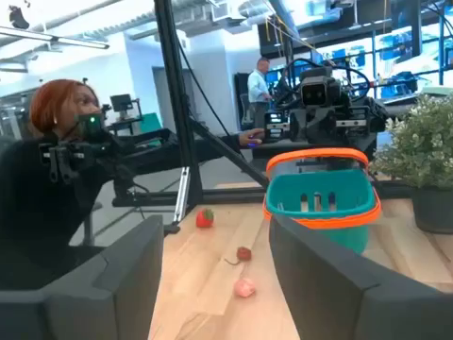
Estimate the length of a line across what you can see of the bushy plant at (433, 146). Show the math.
Real size ≈ 13.6 cm
Endpoints: (433, 98), (433, 187)
Apparent size = 187 - 98 = 89 px
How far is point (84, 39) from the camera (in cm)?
464.5
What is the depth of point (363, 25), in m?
3.757
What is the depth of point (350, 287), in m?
0.062
